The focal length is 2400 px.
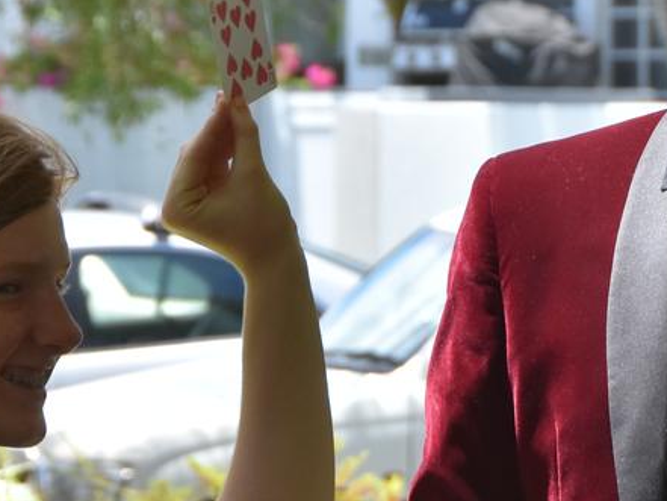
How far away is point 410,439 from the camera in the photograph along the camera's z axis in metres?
8.11

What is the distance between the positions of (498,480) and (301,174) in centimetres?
1584

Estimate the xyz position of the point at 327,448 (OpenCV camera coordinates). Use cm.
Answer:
(-1, 20, 241)

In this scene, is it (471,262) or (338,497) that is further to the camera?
(338,497)

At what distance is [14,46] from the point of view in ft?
62.5

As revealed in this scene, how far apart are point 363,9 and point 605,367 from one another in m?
19.7

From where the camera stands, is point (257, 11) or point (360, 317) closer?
point (257, 11)

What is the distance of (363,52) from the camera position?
71.8ft

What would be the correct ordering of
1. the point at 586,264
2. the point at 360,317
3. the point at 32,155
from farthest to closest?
the point at 360,317
the point at 586,264
the point at 32,155

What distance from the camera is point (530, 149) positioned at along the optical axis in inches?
111

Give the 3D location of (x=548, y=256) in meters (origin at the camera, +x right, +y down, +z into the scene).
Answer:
(0.24, 0.01, 2.66)

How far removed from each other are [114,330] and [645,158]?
809 cm

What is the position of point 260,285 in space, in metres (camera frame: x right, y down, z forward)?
(-0.07, 0.03, 2.35)

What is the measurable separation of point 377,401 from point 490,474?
544 centimetres

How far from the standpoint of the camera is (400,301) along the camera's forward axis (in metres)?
8.64

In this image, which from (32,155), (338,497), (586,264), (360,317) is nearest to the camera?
(32,155)

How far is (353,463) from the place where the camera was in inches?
264

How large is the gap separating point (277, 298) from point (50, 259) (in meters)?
0.30

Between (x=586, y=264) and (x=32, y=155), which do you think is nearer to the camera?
(x=32, y=155)

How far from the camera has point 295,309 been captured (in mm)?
2366

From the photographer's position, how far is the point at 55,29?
18.2 meters

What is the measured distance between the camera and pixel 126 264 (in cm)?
1084

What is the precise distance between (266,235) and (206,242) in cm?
6
